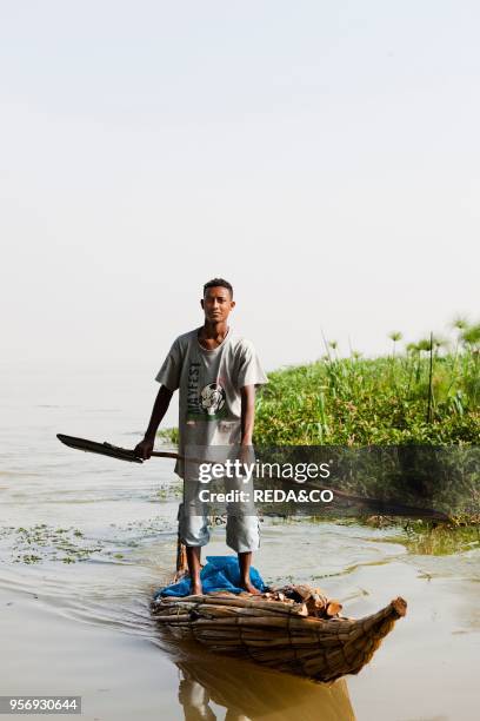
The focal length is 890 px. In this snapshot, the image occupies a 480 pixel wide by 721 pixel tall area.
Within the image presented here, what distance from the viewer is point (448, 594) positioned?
18.0ft

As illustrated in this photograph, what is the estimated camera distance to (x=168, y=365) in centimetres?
465

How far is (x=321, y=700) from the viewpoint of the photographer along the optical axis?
3.91m

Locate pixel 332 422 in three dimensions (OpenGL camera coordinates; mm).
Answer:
(941, -629, -9086)

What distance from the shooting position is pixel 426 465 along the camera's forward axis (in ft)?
25.4

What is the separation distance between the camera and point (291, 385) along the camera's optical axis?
12.7 meters

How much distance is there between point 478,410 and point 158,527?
3.26 meters

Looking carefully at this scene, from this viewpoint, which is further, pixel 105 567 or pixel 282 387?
pixel 282 387

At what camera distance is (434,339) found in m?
8.90

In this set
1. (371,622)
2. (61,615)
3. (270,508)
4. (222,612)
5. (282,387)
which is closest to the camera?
(371,622)

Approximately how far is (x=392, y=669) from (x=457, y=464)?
3.50 metres

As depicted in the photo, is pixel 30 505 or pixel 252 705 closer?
pixel 252 705

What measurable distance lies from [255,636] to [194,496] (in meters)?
0.91

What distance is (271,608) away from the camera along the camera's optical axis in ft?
12.8

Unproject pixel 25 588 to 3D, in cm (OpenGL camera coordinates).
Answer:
(-142, -150, -588)

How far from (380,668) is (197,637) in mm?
890

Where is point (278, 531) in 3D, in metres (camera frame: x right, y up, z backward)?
(0.32, -1.44, -7.50)

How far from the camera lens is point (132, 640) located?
474 cm

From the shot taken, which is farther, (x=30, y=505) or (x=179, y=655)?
(x=30, y=505)

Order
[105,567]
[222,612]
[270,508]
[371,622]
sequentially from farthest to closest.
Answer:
[270,508] → [105,567] → [222,612] → [371,622]

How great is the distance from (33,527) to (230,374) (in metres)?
4.22

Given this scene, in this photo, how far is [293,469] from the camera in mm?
8430

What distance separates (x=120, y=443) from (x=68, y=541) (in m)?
6.84
